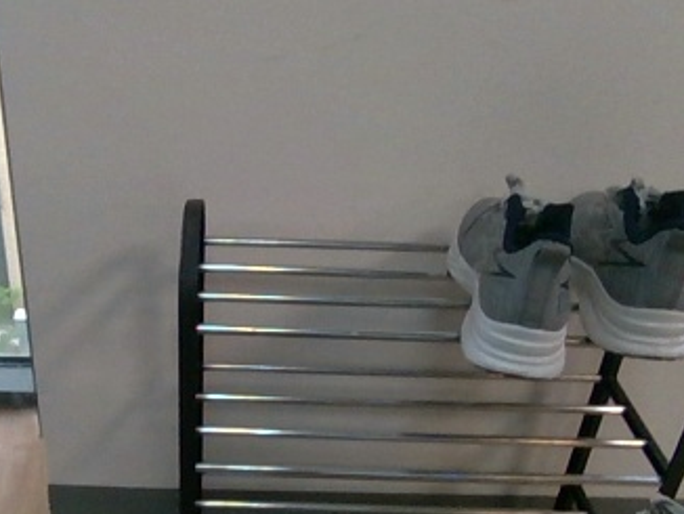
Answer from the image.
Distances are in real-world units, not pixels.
Between the spot at pixel column 152, row 215 and the spot at pixel column 458, row 191, the distance is 29.7 cm.
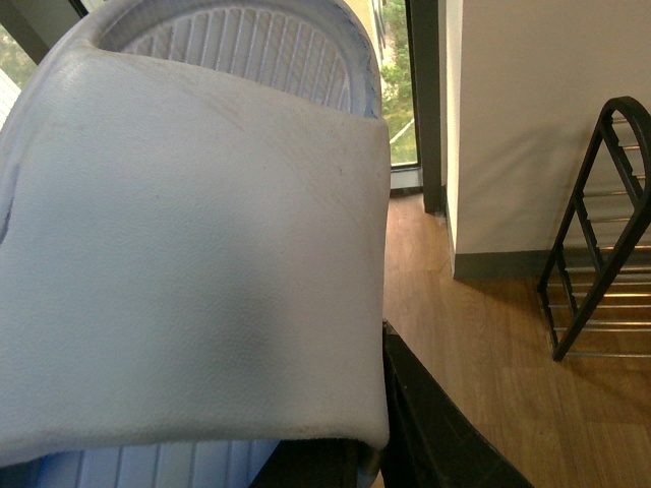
Between the spot at pixel column 626, row 371 and the spot at pixel column 319, row 27, the distance is 84.6 cm.
